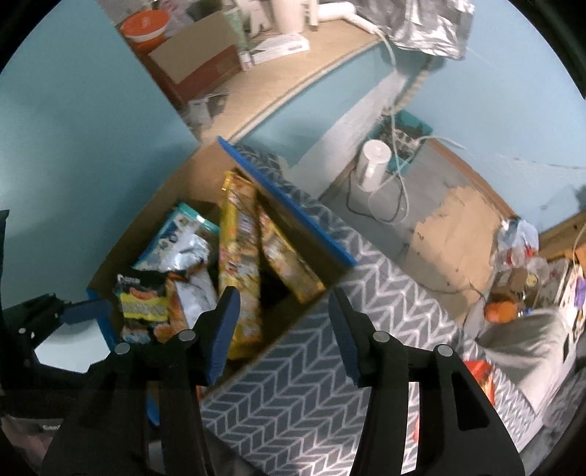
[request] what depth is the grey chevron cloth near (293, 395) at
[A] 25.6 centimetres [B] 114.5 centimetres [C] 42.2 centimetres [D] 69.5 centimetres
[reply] A
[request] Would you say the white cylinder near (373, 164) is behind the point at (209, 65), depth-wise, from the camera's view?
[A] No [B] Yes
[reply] B
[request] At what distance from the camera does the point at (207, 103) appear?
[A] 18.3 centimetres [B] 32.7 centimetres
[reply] B
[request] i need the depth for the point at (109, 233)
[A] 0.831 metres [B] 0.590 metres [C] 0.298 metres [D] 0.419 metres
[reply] C
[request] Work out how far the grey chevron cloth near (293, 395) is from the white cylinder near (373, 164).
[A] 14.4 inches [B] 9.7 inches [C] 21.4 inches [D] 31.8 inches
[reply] D
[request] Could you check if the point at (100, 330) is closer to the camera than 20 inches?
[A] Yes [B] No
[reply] A
